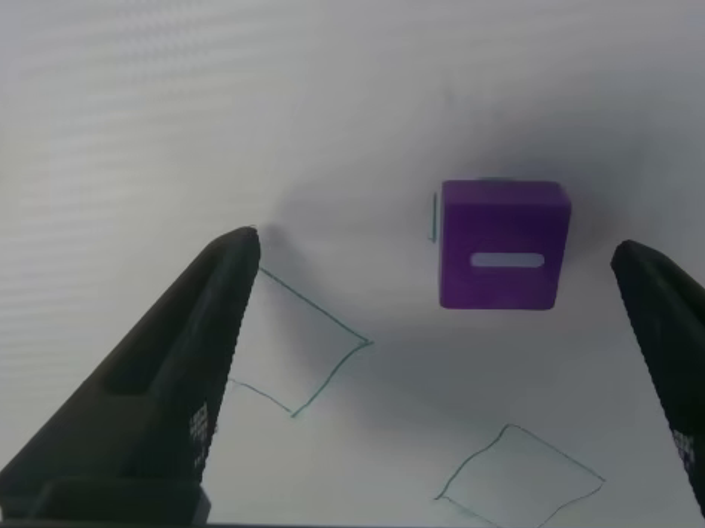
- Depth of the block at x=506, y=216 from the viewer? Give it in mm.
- Maybe 113 mm.
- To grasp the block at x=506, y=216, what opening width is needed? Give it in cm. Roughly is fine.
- roughly 3 cm
